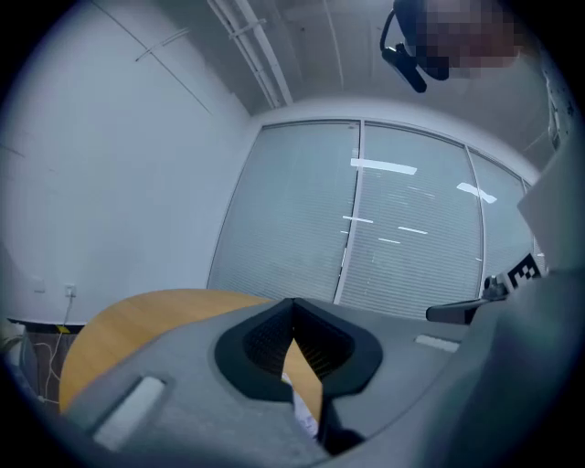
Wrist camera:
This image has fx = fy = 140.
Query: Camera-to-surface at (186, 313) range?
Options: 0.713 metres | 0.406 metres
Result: 0.406 metres
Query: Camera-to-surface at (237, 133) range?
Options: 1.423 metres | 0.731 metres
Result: 1.423 metres
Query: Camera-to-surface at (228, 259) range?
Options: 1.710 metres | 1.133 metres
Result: 1.133 metres
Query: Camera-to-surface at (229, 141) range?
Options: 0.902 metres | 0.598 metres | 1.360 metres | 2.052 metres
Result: 1.360 metres
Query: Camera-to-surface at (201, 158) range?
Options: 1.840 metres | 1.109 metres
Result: 1.109 metres
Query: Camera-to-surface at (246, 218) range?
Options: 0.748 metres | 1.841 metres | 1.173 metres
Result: 1.173 metres
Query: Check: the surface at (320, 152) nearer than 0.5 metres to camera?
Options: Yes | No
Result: No
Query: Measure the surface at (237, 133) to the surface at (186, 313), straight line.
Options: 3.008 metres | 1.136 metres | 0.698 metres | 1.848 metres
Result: 1.848 metres
